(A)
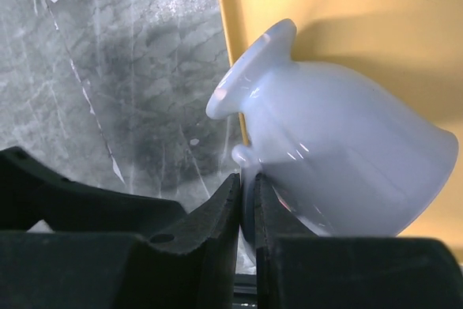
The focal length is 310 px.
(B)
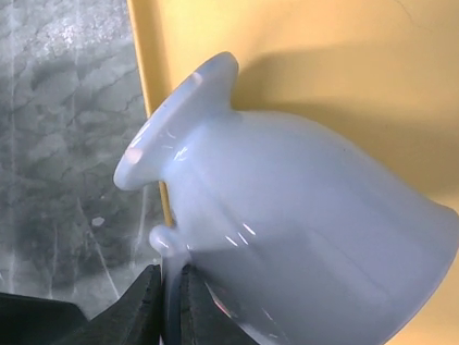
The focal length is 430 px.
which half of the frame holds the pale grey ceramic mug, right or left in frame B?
right
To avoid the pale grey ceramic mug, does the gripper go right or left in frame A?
left
